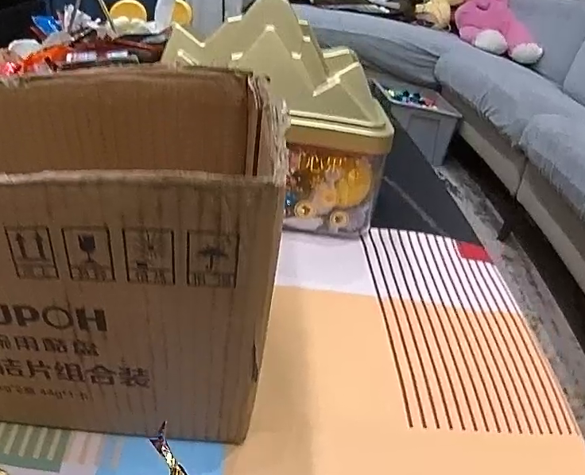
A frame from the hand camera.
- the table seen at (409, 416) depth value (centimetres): 27.3
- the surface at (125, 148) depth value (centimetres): 28.9
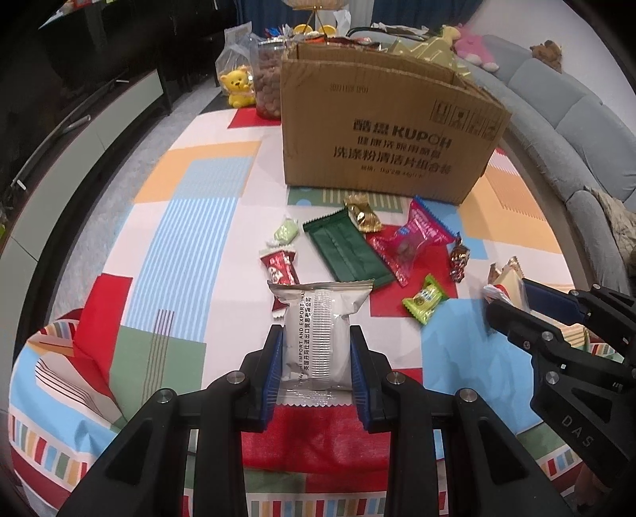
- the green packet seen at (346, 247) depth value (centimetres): 23.1
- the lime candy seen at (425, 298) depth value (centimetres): 20.4
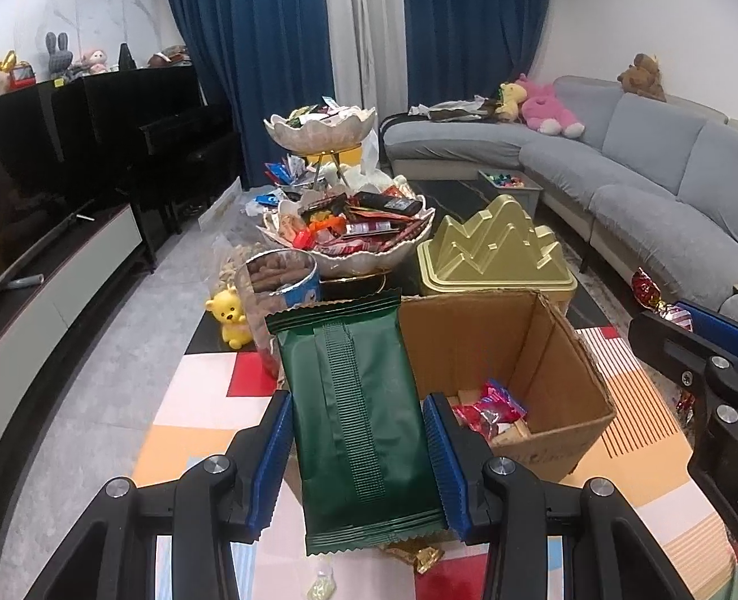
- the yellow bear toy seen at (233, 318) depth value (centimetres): 45.6
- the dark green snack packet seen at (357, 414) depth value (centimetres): 11.2
